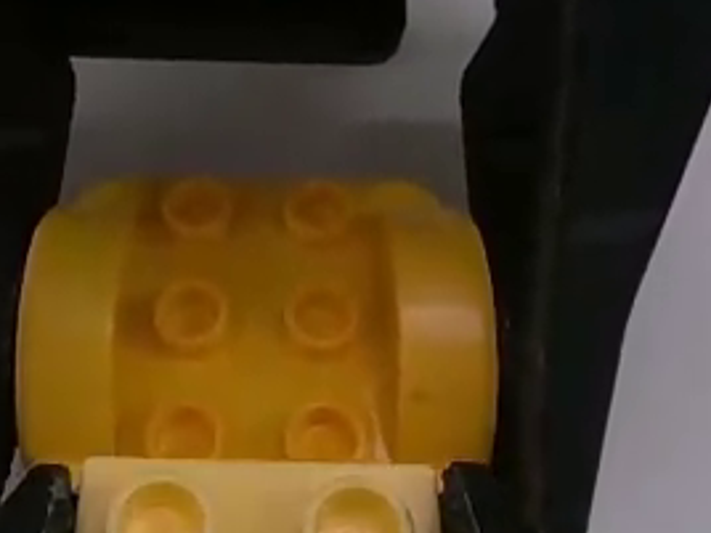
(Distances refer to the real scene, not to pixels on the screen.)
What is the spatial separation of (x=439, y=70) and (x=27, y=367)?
3.89 inches

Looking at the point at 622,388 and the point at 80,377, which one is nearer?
the point at 80,377

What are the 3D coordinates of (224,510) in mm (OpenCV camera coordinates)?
(-12, 22, 96)

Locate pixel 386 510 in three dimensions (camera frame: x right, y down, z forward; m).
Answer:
(0.002, 0.022, 0.097)

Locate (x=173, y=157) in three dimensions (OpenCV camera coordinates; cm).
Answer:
(-3.0, -1.8, 17.0)

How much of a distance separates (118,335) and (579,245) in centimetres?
5.2

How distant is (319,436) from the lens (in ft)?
0.40

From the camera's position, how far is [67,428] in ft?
0.38

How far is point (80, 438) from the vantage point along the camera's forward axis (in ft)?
0.38

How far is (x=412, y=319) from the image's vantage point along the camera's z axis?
120 mm

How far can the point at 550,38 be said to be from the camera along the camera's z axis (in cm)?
10.5

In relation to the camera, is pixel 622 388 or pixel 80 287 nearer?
pixel 80 287

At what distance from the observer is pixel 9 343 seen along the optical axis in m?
0.12

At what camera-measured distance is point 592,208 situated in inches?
4.21

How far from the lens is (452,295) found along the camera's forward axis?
0.12m

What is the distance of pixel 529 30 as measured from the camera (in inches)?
4.68

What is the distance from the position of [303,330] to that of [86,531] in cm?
3.8

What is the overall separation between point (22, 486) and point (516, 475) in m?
0.06

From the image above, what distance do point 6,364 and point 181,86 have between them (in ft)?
0.25

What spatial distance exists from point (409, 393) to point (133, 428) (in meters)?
0.03
